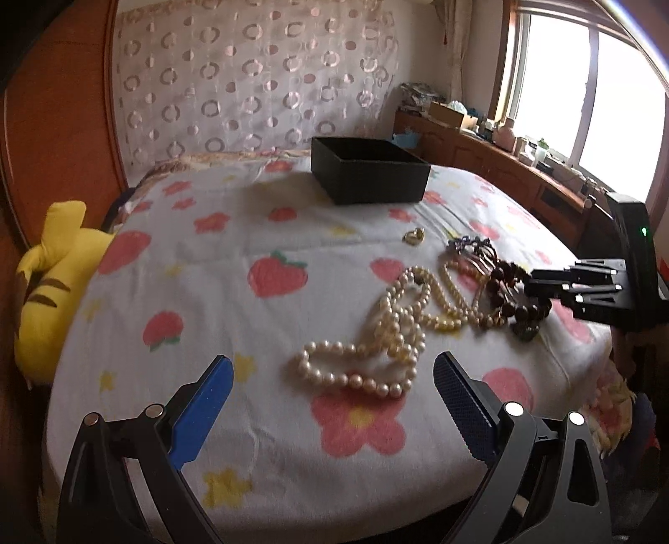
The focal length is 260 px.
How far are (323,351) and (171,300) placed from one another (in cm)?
12.5

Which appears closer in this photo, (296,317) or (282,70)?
(296,317)

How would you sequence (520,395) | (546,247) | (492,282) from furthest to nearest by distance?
(546,247), (492,282), (520,395)

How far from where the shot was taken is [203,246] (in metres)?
0.224

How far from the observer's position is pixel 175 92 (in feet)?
4.033

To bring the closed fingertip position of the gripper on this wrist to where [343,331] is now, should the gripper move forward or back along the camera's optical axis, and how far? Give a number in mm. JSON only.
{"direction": "forward", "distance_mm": 40}

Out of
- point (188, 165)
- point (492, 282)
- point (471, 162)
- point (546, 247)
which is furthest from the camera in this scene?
point (471, 162)

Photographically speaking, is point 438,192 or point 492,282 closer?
point 492,282

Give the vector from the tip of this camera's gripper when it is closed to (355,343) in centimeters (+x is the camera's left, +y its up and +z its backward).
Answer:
(-1.4, -0.3, -3.4)

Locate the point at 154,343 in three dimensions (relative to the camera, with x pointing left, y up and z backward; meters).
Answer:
(0.126, -0.041, -0.144)

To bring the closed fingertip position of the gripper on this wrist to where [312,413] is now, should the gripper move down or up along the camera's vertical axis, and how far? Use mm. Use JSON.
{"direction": "down", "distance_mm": 36}

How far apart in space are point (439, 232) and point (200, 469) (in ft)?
1.016

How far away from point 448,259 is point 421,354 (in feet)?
0.407

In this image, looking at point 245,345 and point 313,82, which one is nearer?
point 245,345

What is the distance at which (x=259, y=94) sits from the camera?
1514 millimetres

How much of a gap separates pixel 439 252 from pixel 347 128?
7.015 ft

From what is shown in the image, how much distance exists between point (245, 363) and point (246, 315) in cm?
3.8

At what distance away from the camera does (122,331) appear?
0.477 ft

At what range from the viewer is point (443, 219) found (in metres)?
0.304

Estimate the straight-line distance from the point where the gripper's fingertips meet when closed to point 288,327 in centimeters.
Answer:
4.9

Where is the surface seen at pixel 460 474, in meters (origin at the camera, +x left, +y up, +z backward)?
(-0.070, -0.105, -0.101)

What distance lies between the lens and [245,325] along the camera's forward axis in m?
0.166

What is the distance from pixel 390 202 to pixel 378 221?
0.058 metres

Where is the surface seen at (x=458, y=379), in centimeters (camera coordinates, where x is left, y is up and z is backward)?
(-4.7, -3.6, -8.4)

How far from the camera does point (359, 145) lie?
365 millimetres

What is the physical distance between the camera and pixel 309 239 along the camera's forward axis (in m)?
0.244

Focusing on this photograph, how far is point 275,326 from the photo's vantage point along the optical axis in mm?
169
